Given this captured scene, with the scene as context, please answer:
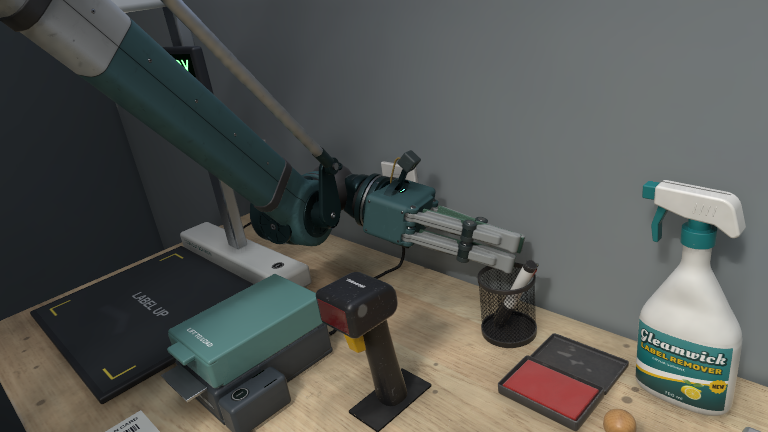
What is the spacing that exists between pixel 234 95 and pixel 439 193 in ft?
2.099

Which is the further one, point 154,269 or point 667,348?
point 154,269

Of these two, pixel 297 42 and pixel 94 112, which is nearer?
pixel 297 42

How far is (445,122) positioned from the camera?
2.838ft

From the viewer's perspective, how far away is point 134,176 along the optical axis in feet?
6.608

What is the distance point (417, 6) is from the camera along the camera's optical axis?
2.684 feet

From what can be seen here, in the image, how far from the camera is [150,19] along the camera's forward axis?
1474 mm

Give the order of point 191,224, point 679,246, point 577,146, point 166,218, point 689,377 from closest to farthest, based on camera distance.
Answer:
point 689,377
point 679,246
point 577,146
point 191,224
point 166,218

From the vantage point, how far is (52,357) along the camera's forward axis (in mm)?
921

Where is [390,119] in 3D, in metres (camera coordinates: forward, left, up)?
(0.953, -0.011, 0.170)

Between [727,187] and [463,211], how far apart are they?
395mm

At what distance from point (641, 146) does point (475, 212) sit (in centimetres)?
29.5

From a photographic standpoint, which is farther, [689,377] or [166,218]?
[166,218]

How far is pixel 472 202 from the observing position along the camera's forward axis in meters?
0.889

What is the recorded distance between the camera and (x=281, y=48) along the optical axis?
1.101 m

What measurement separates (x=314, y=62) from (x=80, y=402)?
2.282 feet

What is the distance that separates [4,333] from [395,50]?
2.919 ft

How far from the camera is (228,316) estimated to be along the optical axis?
0.766m

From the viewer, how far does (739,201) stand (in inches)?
21.41

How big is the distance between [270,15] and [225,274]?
1.727 feet

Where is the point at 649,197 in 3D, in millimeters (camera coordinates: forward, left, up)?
(592, -290, 20)

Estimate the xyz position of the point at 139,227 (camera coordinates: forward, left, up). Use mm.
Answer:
(2065, 932, -44)

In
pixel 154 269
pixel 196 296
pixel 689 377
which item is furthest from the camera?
pixel 154 269
